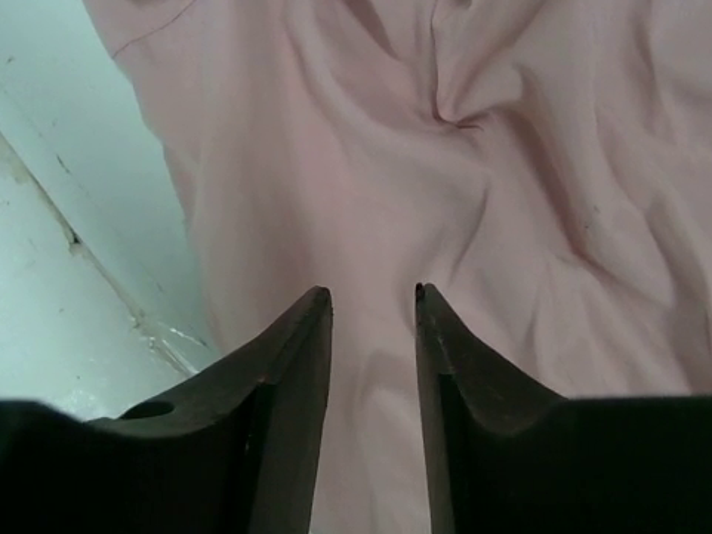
**Give me the fingertip distance to the fabric at (554, 92).
Options: 12.4cm | 7.4cm**
12.4cm

